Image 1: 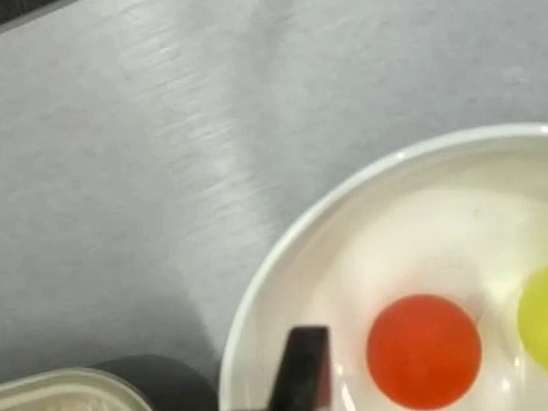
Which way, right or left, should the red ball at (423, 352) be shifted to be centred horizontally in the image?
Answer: left
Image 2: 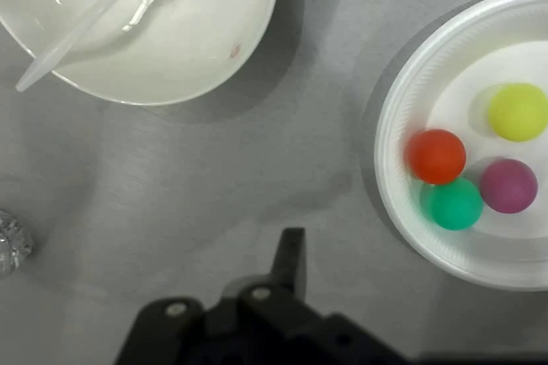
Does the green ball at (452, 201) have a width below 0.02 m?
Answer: no
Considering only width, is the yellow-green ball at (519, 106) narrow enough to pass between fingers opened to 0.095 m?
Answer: yes
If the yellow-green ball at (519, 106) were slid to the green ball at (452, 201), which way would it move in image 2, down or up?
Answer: down
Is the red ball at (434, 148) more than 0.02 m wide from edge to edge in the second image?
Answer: yes
